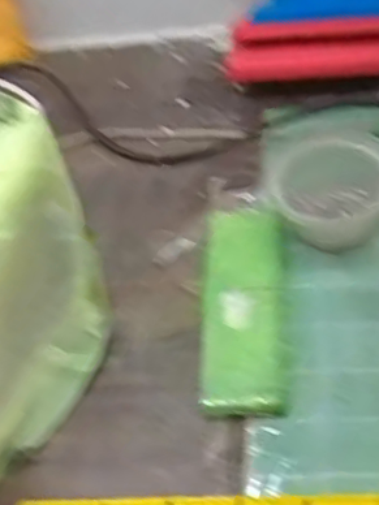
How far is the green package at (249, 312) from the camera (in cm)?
56.2
